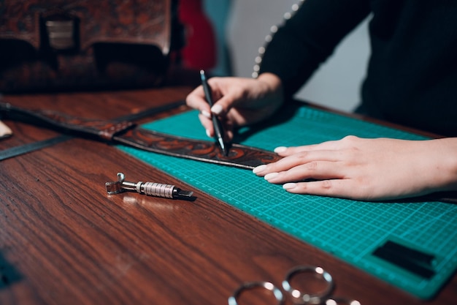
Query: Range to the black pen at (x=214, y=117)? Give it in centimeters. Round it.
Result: approx. 65 centimeters
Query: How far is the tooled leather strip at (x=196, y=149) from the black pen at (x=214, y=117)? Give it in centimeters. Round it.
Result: approx. 5 centimeters
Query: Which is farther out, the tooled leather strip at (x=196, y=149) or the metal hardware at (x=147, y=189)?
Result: the tooled leather strip
